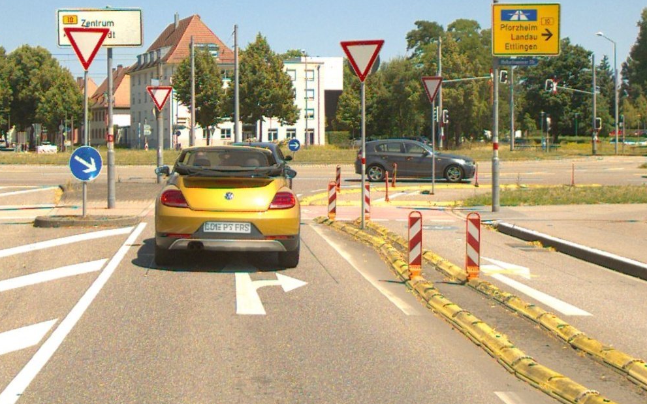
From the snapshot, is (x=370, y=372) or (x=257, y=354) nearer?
(x=370, y=372)

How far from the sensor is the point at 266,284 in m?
11.5

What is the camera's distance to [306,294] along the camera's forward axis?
10699mm

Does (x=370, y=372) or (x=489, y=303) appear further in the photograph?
(x=489, y=303)

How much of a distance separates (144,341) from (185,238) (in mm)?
4144

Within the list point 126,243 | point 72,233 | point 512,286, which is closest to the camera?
point 512,286

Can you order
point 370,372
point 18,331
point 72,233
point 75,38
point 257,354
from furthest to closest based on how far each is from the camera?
point 75,38, point 72,233, point 18,331, point 257,354, point 370,372

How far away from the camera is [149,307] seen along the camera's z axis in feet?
31.9

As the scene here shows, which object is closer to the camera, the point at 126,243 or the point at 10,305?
the point at 10,305

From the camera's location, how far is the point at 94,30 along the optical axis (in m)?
22.3

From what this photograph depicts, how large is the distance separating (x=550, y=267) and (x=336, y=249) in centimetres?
312

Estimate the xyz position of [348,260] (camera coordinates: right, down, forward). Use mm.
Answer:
(314, 721, 13913)

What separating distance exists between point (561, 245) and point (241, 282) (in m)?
6.41

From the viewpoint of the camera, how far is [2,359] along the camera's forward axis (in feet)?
24.0

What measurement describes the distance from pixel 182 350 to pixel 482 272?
5734 mm

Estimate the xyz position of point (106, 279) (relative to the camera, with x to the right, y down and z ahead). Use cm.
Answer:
(-242, 82, 1167)

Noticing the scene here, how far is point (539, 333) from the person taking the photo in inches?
351

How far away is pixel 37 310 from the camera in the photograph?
9.34m

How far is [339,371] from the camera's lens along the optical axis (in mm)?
7245

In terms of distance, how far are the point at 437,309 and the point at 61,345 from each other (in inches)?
147

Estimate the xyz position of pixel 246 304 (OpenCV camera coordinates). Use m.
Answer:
(-0.72, 0.91, 9.88)

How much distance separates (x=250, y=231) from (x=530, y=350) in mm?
4861

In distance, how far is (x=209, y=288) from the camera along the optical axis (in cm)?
1103
